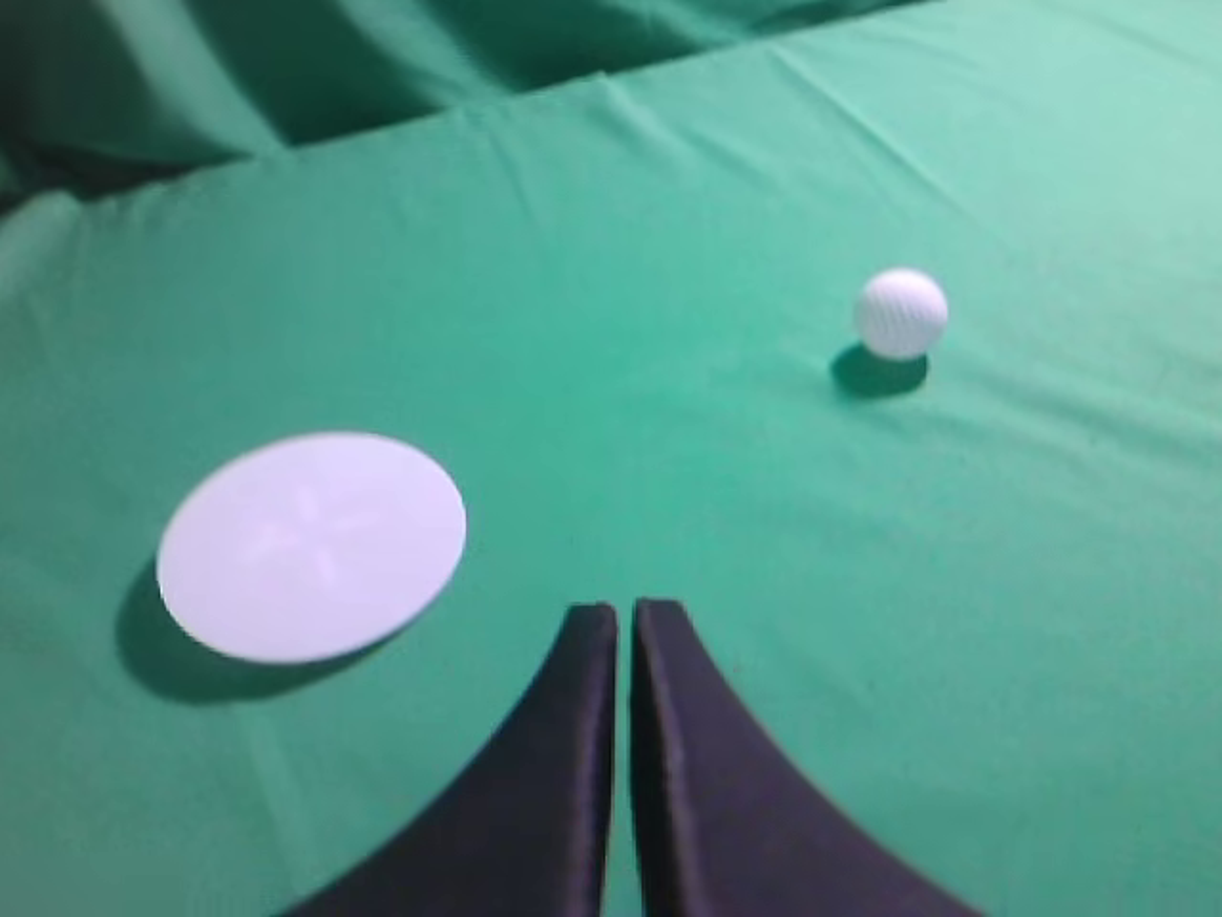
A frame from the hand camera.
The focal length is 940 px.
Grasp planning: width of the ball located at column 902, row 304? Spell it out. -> Four centimetres.
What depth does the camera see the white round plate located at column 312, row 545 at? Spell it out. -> Thirty-eight centimetres.
